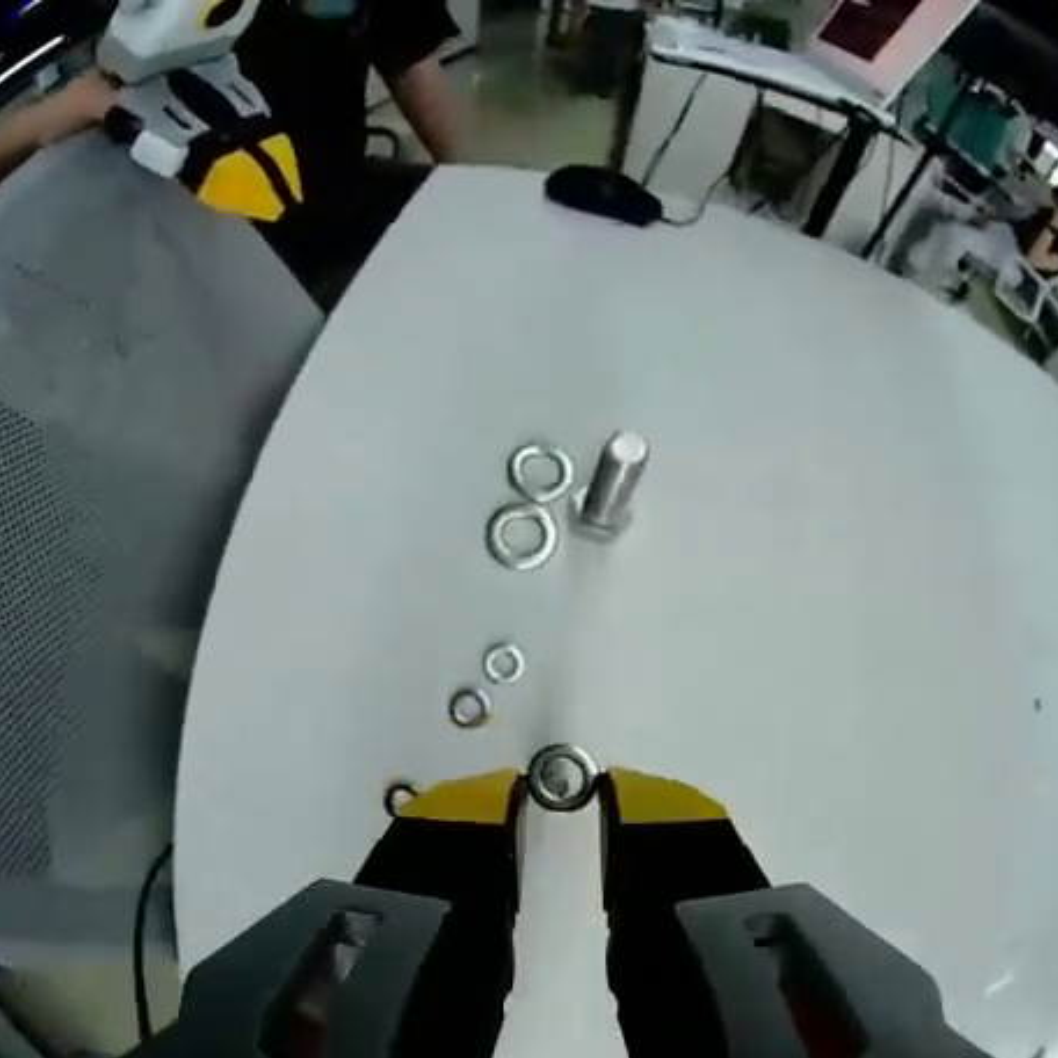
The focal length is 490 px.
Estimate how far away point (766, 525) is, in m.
0.26
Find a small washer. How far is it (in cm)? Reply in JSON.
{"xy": [537, 451], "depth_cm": 26.7}
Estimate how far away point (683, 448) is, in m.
0.28
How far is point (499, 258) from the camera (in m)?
0.33
